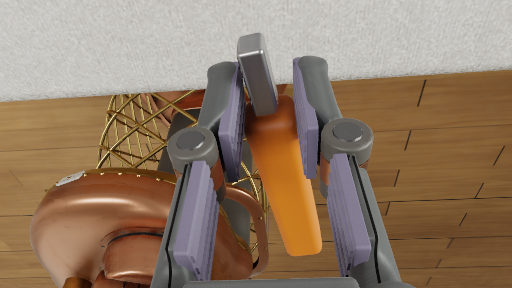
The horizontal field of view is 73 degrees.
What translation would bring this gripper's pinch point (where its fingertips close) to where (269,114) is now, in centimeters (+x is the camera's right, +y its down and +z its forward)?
(0.0, 0.3, 0.1)

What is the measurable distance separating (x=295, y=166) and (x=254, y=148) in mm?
21

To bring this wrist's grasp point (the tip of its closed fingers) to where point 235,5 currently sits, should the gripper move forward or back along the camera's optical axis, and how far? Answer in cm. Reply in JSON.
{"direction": "forward", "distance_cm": 24.4}

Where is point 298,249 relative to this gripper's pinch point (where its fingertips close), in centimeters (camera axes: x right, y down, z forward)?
(2.0, 7.7, 6.6)

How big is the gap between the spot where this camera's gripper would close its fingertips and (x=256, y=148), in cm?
1.9

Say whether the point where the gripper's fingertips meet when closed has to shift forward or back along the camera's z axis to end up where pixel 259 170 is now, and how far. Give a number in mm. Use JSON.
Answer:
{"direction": "forward", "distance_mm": 19}

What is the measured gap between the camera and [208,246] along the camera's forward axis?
0.313 feet

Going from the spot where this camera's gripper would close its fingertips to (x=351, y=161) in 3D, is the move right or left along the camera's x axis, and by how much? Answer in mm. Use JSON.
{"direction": "right", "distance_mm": 21}

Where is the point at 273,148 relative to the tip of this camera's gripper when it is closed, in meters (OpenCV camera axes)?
(0.002, 0.017, 0.007)

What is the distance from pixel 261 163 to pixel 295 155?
0.050 ft

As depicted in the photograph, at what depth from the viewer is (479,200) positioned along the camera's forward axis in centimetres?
186.1

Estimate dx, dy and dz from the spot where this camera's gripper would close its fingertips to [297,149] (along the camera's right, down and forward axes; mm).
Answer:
(12, 17, 9)

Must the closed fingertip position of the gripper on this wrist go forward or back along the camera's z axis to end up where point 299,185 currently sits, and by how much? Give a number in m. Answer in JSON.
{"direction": "forward", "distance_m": 0.024}

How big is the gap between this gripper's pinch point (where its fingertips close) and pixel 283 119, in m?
0.008

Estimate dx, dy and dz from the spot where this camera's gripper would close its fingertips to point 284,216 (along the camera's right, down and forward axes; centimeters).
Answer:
(1.0, 5.2, 4.2)

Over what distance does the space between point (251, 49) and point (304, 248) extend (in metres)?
0.128

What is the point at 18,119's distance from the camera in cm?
152.3

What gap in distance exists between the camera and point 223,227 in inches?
24.53

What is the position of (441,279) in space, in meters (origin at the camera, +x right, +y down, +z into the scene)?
(1.341, 0.979, 2.500)

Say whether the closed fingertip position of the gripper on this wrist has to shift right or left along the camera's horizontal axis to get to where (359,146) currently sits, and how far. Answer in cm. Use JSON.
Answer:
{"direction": "right", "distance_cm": 2.4}
